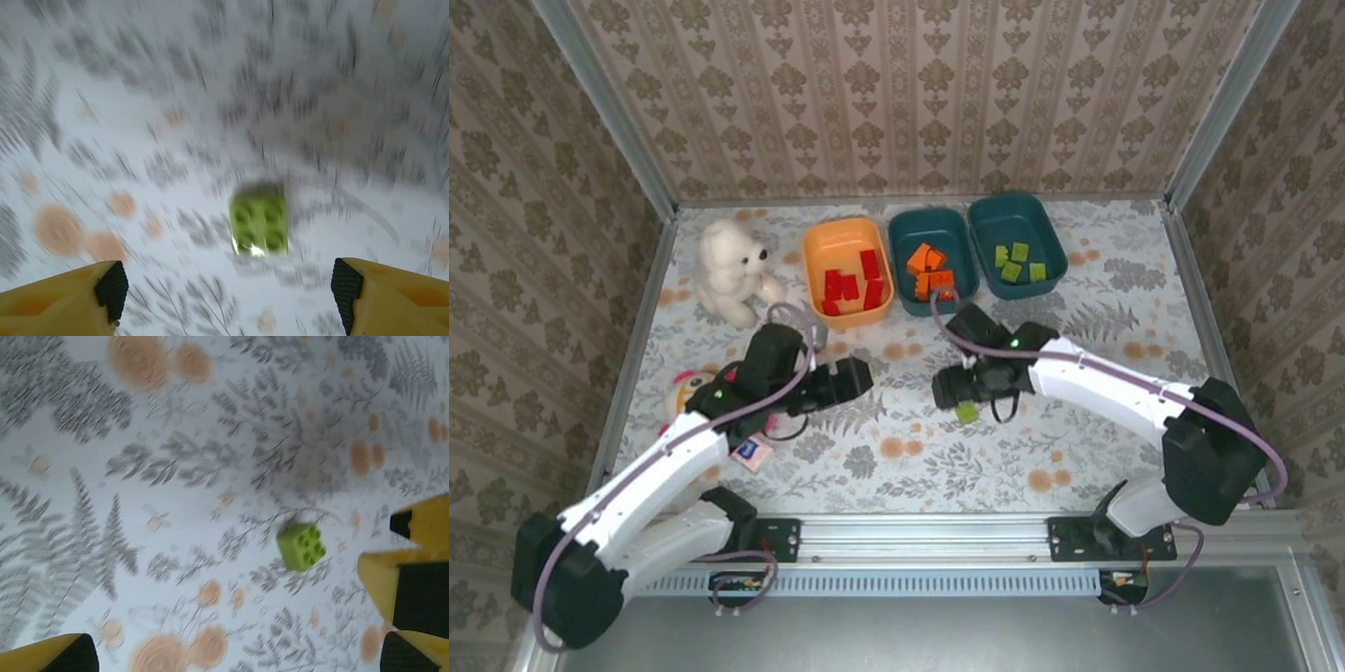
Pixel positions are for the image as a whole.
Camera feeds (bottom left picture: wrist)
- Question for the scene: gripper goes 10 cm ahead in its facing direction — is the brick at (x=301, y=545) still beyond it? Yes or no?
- Yes
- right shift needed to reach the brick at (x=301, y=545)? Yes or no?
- Yes
